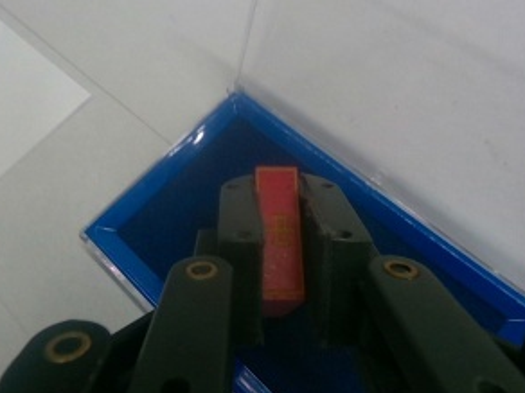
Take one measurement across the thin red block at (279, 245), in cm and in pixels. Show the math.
Actual size ≈ 4.1 cm
Edge pixels: (276, 165), (283, 315)
Apparent size = √((283 − 276)² + (315 − 165)²) = 150 px
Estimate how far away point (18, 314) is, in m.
0.149
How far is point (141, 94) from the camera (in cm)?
18.5
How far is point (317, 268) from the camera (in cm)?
8.0
